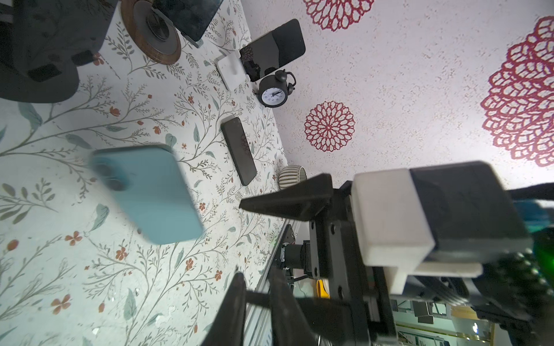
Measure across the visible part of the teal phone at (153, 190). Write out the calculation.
True size ≈ 7.5 cm
Edge pixels: (119, 206), (183, 178)
Size in the image = √((183 - 119)² + (206 - 178)²) = 70 px
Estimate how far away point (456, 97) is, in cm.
53.1
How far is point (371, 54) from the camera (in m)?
0.565
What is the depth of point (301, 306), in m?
0.125
